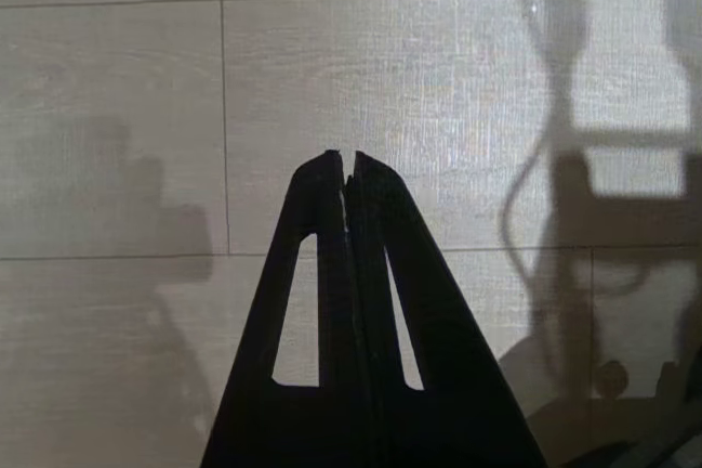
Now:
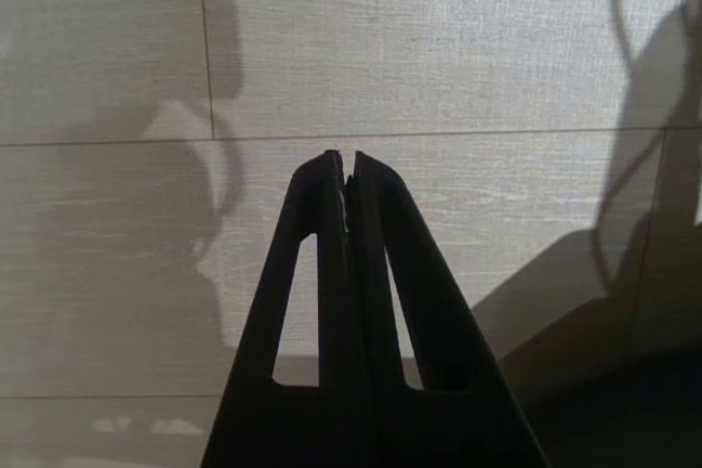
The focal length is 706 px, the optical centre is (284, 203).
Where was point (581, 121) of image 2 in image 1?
[523, 241]
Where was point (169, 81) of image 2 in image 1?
[195, 206]
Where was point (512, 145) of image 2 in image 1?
[469, 260]
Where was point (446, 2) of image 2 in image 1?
[409, 148]
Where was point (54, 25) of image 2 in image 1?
[110, 162]
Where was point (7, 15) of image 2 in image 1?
[74, 154]
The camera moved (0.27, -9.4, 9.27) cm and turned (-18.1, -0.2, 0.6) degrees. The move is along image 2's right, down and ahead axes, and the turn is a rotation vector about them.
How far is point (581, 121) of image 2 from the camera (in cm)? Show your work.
In image 1: (523, 241)
Lens distortion: small
Corrected for the turn = (523, 241) rotated by (18.1, 0.2, -0.6) degrees = (533, 11)
Parallax in y = 11 - 121 = -110 px
Pixels from centre = 11 - 203 = -192 px
Depth = (focal length * move down - pixels from centre * move ahead) / parallax = (706 * (-9.4) - (-192) * 9.27) / (-110) = (-6636.4 - (-1779.84)) / (-110) = -4856.56 / (-110) = 44.2 cm
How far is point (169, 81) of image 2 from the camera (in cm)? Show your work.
In image 1: (195, 206)
Lens distortion: small
Corrected for the turn = (195, 206) rotated by (18.1, 0.2, -0.6) degrees = (192, -23)
Parallax in y = -23 - 81 = -104 px
Pixels from centre = -23 - 203 = -226 px
Depth = (focal length * move down - pixels from centre * move ahead) / parallax = (706 * (-9.4) - (-226) * 9.27) / (-104) = (-6636.4 - (-2095.02)) / (-104) = -4541.38 / (-104) = 43.7 cm
